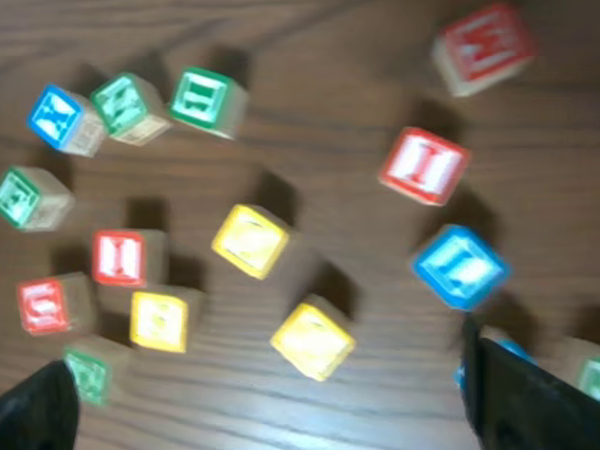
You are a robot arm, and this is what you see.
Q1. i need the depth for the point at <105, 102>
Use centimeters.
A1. 26.1 centimeters

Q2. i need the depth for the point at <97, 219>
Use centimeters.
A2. 29.7 centimeters

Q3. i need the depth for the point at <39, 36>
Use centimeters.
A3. 30.2 centimeters

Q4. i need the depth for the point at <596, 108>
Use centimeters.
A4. 24.5 centimeters

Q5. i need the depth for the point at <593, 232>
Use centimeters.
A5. 24.6 centimeters

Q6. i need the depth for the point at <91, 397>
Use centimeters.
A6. 26.8 centimeters

